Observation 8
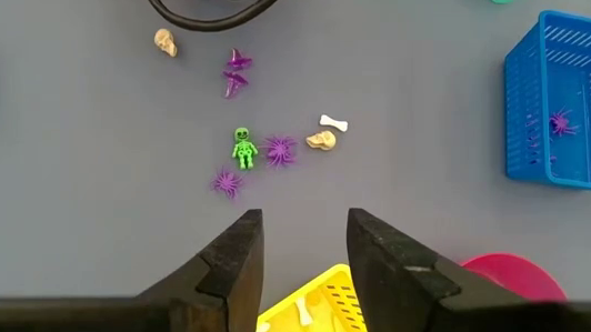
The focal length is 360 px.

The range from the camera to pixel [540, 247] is 0.341 meters.
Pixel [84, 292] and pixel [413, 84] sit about 0.332 meters from each other.
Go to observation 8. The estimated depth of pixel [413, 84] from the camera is 0.350 meters.
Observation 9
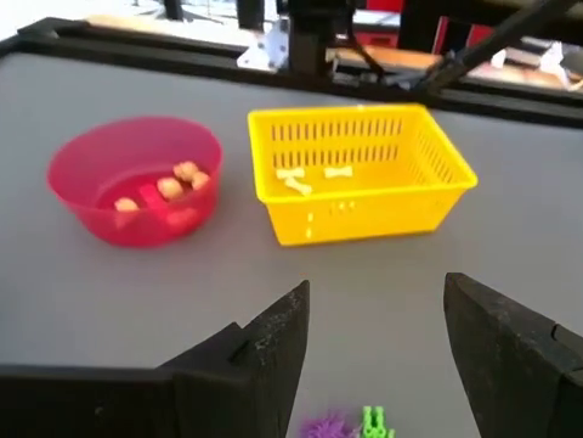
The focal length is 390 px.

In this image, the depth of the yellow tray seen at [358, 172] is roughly 0.356 meters.
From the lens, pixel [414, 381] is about 0.219 meters away.
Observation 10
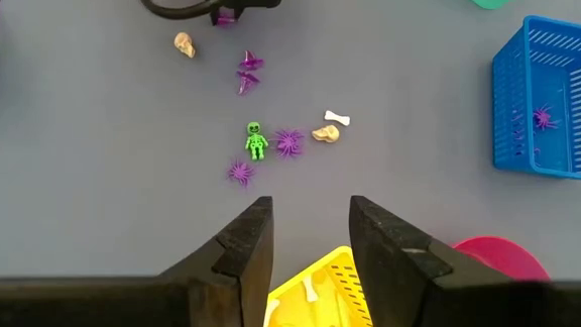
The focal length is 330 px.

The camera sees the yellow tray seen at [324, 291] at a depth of 0.294 meters.
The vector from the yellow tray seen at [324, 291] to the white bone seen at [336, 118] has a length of 0.159 meters.
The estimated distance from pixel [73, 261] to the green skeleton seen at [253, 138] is 0.182 meters.
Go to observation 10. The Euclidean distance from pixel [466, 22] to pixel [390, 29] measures 0.093 meters.
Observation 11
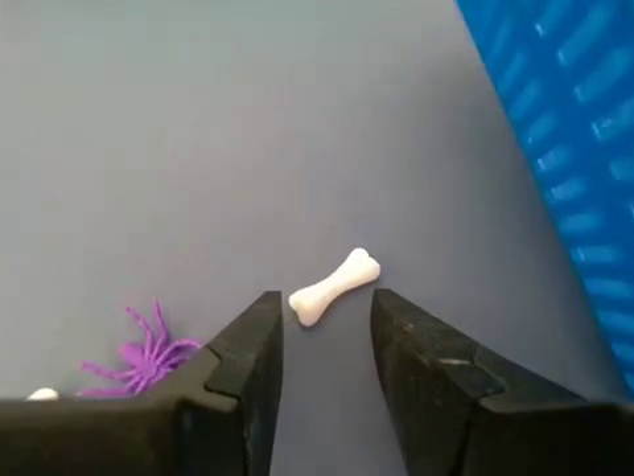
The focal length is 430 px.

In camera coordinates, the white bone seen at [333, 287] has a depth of 0.114 meters.
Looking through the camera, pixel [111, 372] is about 0.114 meters away.
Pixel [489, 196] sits 0.122 meters from the camera.
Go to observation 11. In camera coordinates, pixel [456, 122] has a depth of 0.131 meters.
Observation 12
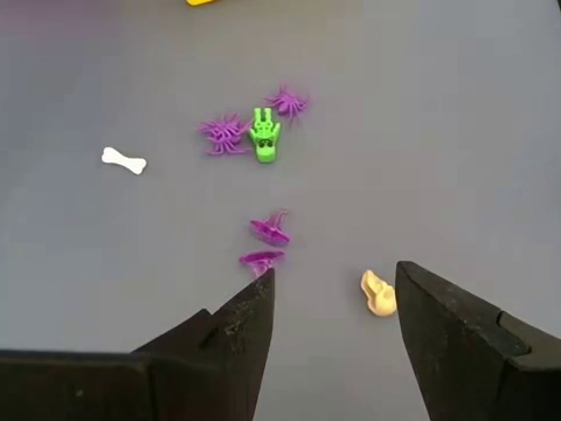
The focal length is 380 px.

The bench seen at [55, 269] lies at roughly 0.197 meters from the camera.
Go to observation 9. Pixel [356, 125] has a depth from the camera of 0.338 meters.
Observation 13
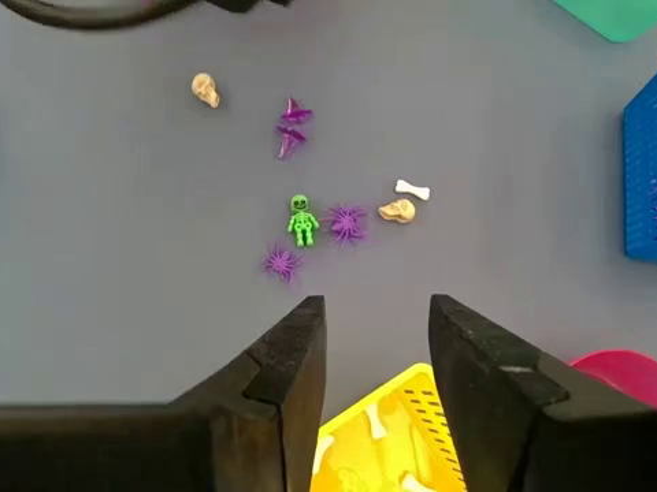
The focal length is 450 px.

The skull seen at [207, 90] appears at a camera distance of 0.309 meters.
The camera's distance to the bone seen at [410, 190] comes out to 0.319 meters.
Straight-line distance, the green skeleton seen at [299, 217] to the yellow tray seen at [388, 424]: 0.147 meters.
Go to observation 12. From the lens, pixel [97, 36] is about 0.259 meters away.
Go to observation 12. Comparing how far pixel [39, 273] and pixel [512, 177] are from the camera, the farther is pixel [512, 177].
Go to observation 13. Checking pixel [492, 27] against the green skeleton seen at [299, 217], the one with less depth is the green skeleton seen at [299, 217].
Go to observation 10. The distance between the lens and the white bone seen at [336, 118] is 0.321 meters.
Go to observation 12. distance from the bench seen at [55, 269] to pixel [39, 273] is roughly 0.008 meters
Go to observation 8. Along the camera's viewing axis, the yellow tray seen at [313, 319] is 0.291 meters out.
